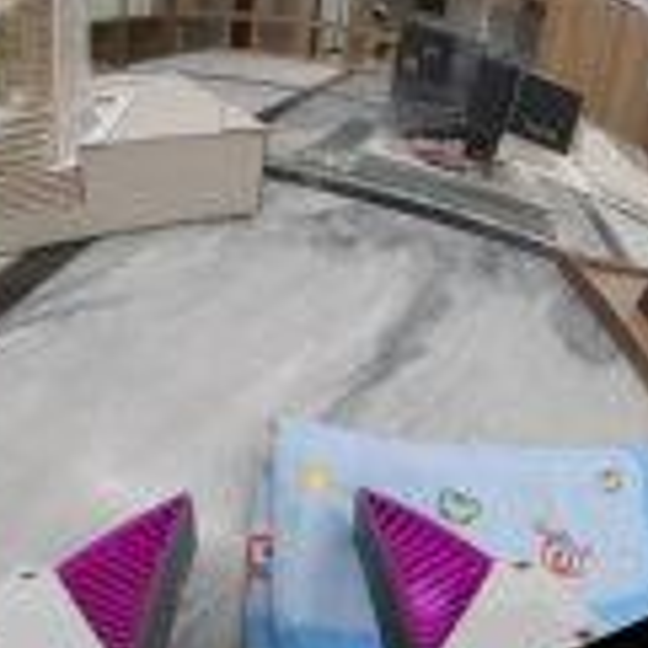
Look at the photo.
Going by depth from the camera, is the point at (366,109) the nearer one relative to the point at (404,131)? Write 1 for yes and 0 for no. 0
Does the point at (174,45) lie beyond 3900 millimetres of the camera? Write 1 for yes and 0 for no. 0
what is distance of the point at (361,2) to the camera
[millimetres] 2251 millimetres.
